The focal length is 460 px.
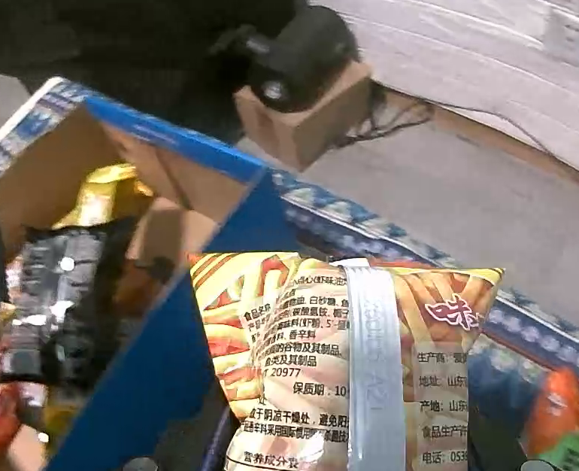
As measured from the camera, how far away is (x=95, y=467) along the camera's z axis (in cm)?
22.5

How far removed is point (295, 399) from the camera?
81 mm

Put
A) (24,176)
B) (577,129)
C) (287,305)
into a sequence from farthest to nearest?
(577,129)
(24,176)
(287,305)

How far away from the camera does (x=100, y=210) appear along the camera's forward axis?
12.41 inches

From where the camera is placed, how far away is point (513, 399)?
266 mm

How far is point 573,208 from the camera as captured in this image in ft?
2.436

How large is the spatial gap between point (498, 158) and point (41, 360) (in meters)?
0.847

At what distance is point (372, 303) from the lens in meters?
0.089

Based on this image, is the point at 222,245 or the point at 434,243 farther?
the point at 434,243

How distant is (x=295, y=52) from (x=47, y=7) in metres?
0.448

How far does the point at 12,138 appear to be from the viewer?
1.798 ft

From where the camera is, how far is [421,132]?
91.0 cm

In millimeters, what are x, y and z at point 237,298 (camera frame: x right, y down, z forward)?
(-12, 14, 105)

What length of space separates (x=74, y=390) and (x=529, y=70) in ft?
2.584

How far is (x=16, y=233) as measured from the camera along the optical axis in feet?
1.202

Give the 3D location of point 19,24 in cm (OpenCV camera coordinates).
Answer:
(-43.0, -33.3, 58.6)

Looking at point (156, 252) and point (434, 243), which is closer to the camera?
point (156, 252)

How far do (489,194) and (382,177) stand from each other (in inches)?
8.09

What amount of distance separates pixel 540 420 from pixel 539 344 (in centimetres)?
6.6

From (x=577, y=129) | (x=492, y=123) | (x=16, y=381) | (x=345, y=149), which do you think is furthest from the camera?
(x=345, y=149)

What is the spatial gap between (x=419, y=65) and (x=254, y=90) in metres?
0.325

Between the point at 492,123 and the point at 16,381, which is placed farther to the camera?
the point at 492,123

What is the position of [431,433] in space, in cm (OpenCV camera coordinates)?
(2.6, 3.7, 7.8)
